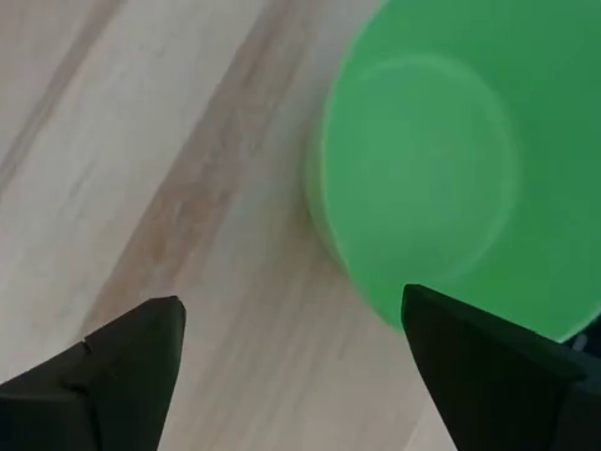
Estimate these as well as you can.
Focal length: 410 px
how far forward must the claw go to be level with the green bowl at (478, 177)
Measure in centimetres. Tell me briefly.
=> The green bowl at (478, 177): 6.7 cm.
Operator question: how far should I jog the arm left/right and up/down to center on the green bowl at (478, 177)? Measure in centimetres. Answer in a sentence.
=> Adjust 8.3 cm to the right and 1.9 cm up.
